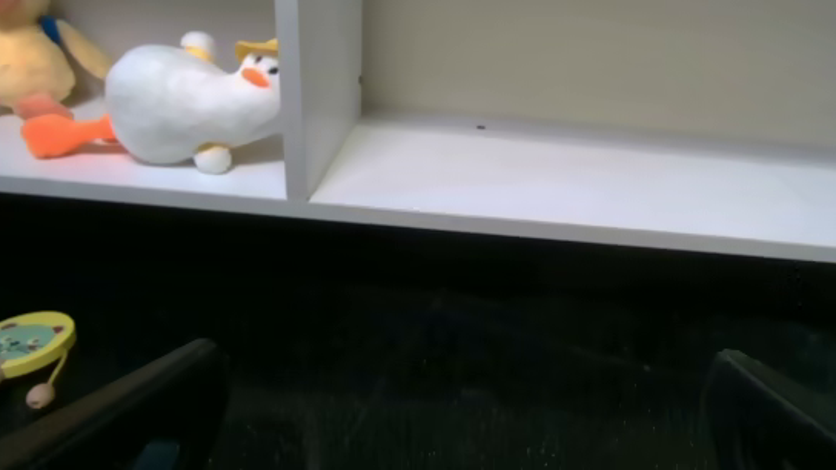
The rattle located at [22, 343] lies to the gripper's left.
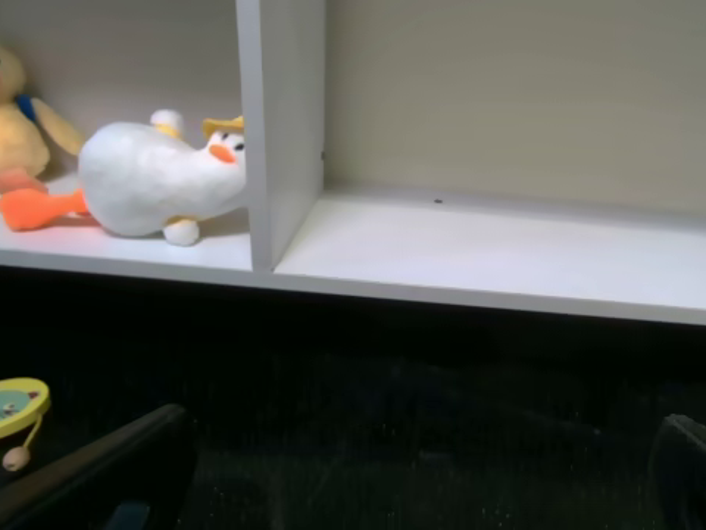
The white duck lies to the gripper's left.
